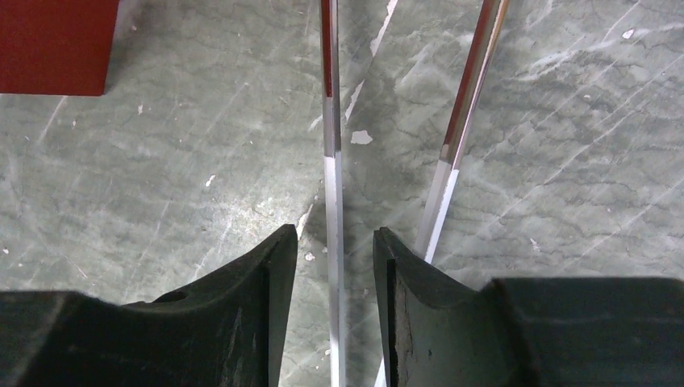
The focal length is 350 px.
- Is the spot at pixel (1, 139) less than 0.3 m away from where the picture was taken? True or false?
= true
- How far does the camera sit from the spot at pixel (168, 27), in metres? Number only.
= 0.154
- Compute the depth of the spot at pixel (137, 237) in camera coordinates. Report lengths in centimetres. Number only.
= 17.8
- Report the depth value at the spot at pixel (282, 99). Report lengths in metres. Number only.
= 0.152
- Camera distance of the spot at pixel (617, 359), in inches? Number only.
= 1.2
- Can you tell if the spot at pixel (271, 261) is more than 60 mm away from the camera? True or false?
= true
